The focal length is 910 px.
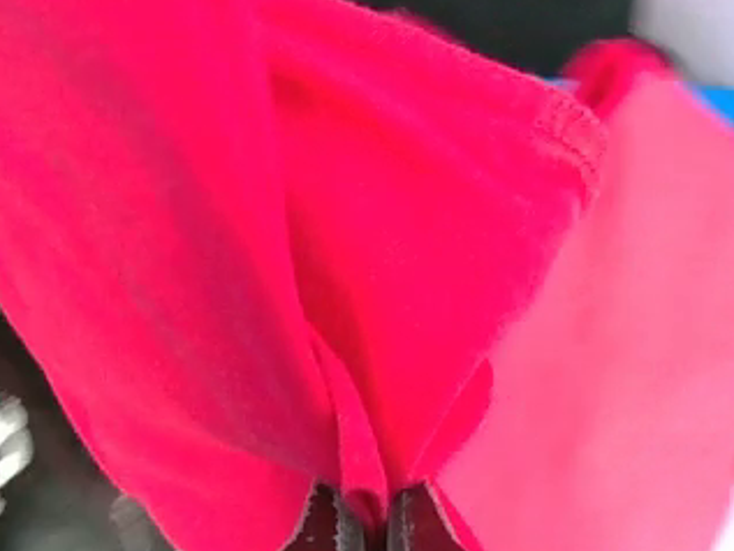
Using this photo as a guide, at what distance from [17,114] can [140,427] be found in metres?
0.058

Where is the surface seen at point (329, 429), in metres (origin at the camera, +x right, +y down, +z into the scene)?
(-0.006, 0.024, 0.141)

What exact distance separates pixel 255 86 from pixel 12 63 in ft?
0.126

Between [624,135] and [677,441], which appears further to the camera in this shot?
[677,441]

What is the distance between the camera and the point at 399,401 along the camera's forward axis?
14.1cm

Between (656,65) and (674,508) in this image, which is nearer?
(656,65)

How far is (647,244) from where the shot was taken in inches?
11.49

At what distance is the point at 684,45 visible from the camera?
417 millimetres

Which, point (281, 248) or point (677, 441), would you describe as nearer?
point (281, 248)

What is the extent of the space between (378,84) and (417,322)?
0.041 m

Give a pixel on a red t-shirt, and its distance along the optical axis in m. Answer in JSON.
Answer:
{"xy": [103, 197], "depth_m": 0.150}

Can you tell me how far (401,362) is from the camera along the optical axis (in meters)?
0.144

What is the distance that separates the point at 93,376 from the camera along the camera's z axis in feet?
0.543

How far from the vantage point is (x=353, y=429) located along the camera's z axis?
13.8 cm

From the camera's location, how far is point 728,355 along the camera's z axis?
34.6 cm

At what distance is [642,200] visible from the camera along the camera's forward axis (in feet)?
0.923

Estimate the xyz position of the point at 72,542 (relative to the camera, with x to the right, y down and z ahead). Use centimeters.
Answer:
(-10.8, 9.8, 32.5)

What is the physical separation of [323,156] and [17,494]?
0.225m
